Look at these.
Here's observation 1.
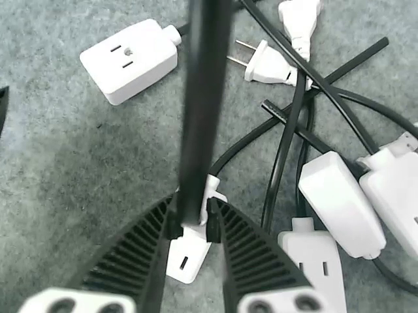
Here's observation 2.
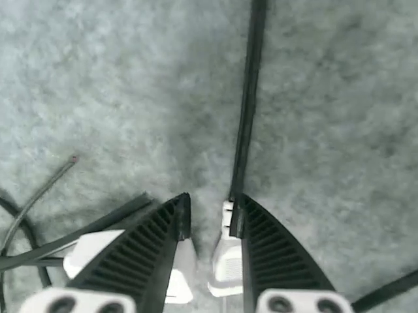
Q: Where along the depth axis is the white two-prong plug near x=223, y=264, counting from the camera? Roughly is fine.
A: 0.12 metres
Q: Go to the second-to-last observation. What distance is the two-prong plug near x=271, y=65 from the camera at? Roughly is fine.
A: 0.17 metres
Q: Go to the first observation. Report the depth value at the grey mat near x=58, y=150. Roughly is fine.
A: 0.18 metres
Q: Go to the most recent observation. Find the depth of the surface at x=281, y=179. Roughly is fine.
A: 0.12 metres
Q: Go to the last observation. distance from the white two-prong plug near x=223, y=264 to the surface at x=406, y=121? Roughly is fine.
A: 0.09 metres
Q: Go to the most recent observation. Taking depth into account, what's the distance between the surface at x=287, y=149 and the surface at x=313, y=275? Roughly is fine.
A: 0.05 metres
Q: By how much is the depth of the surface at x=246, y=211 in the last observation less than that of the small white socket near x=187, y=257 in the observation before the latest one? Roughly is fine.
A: 0.04 metres
